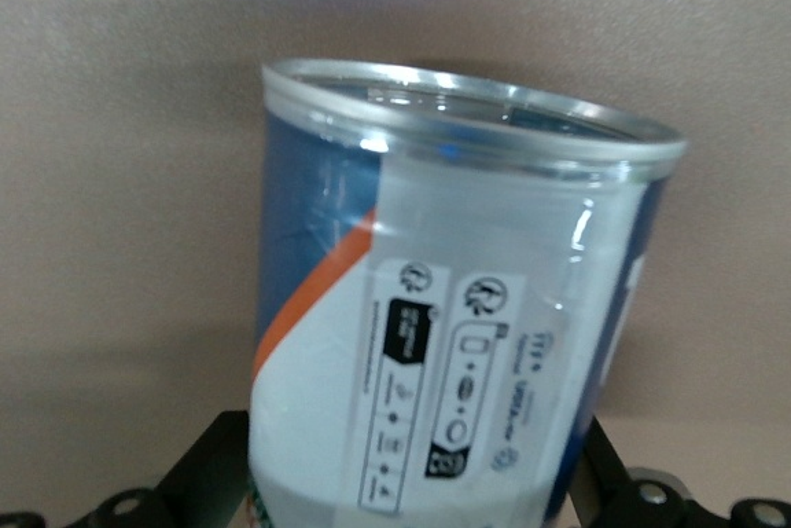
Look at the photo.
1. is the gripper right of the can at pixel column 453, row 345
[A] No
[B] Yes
[A] No
